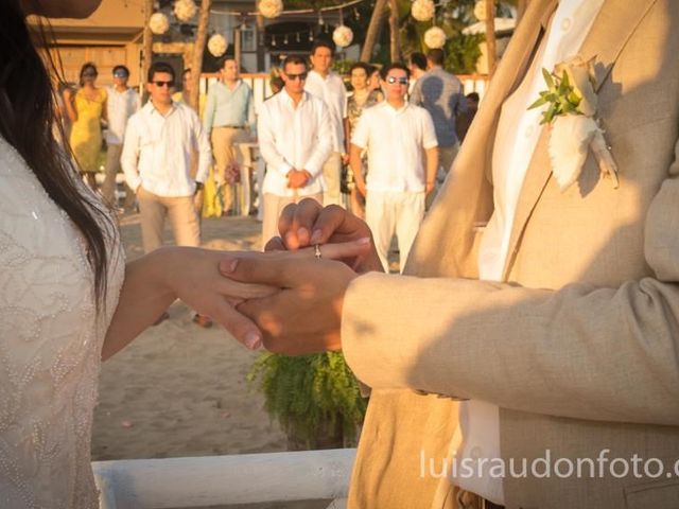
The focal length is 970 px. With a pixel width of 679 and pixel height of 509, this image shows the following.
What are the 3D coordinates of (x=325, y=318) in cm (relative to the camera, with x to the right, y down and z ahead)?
(-3, 13, 195)

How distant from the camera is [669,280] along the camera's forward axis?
159 centimetres

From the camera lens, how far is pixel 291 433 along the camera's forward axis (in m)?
5.11

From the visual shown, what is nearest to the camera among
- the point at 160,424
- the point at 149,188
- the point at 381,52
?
the point at 160,424

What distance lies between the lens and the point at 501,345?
65.8 inches

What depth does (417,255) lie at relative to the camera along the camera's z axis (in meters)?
2.28

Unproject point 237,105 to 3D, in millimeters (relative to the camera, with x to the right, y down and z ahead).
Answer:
(-1701, -2477, 16047)

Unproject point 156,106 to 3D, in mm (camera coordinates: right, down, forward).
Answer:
(-1751, -1416, 9242)

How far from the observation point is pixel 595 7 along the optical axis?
2012mm

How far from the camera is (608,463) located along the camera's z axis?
182cm

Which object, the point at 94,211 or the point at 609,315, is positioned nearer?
the point at 609,315

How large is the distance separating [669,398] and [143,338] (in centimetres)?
730

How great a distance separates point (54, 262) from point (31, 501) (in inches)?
20.2

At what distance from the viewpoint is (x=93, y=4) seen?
2.24 meters

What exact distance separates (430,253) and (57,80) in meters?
1.01

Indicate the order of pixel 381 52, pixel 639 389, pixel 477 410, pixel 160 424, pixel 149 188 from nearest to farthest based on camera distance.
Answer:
pixel 639 389, pixel 477 410, pixel 160 424, pixel 149 188, pixel 381 52

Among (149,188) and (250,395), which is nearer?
(250,395)

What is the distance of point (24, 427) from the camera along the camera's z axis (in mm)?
2049

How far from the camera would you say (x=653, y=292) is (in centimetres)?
160

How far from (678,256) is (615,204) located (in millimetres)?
225

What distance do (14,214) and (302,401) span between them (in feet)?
10.2

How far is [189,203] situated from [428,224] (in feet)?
23.4

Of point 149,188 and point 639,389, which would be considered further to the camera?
point 149,188
